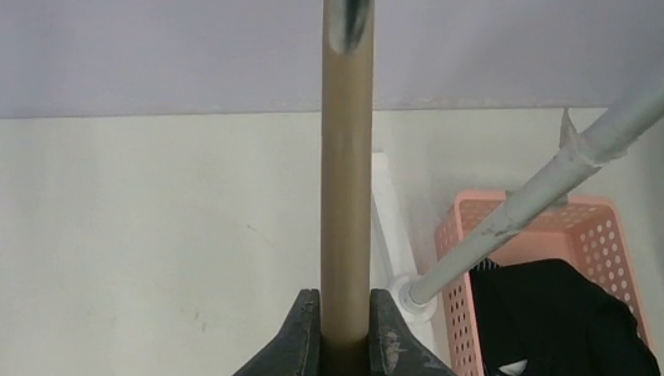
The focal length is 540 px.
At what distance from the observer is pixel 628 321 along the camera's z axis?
499 millimetres

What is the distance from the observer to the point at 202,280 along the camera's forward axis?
1.880 ft

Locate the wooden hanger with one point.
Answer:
(345,178)

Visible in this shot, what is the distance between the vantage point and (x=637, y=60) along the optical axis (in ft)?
2.33

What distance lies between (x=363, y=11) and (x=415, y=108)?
0.64 meters

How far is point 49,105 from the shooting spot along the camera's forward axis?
1.972 feet

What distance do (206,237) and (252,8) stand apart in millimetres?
241

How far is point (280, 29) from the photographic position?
55.6 cm

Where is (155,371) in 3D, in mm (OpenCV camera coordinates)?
(-172, 180, 524)

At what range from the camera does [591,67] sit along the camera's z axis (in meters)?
0.70

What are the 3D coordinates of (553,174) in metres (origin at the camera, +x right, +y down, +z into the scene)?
(0.127, -0.007, 0.307)

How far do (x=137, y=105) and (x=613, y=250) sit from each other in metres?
0.57

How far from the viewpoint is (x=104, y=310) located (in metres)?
0.54

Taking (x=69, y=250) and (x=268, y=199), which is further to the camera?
(x=268, y=199)

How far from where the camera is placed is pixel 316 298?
0.13 meters

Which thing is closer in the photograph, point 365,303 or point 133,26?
point 365,303

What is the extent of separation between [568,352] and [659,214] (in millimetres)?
333
